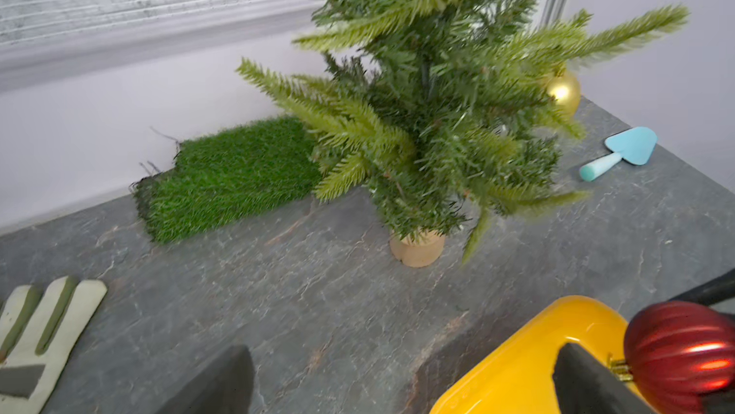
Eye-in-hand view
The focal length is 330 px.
Question: Advance the TCP 2 centimeters along its approach direction: would it remain short of the red ornament at (691, 354)?
Answer: yes

Question: Estimate how far the red ornament at (691, 354) sits to the left or right of the gripper tips. I need it in centimetres. Reply in plain English.
Answer: 12.7 centimeters to the right to line up with the red ornament at (691, 354).

